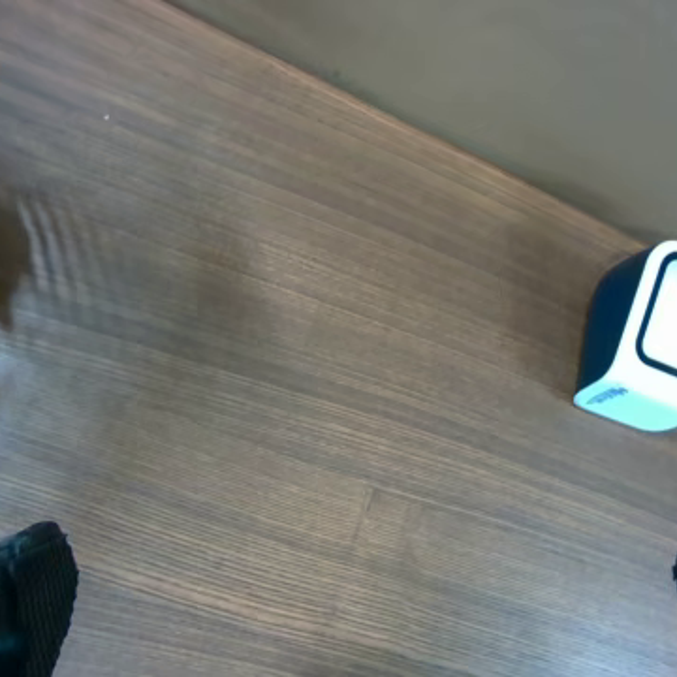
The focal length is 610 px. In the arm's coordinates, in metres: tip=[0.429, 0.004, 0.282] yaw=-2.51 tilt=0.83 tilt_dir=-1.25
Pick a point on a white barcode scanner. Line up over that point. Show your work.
White barcode scanner: at (668, 303)
Spot straight below the gripper: (219, 545)
Offset right in the picture ≈ 0.285 m
Offset up in the picture ≈ 0.163 m
Picture right, in the arm's axes = (cos(yaw), sin(yaw)) = (cos(-2.51), sin(-2.51)) = (-0.807, -0.590)
Picture up, in the arm's axes = (-sin(yaw), cos(yaw)) = (0.590, -0.807)
Move = offset right * picture right + offset up * picture up = 0.285 * (-0.807, -0.590) + 0.163 * (0.590, -0.807) = (-0.134, -0.300) m
New position = tip + move = (0.429, 0.004) + (-0.134, -0.300) = (0.295, -0.296) m
Length of the move = sqrt((-0.134)^2 + (-0.300)^2) = 0.329 m
Lined up already (within 0.02 m)? 0.329 >= 0.02, so no
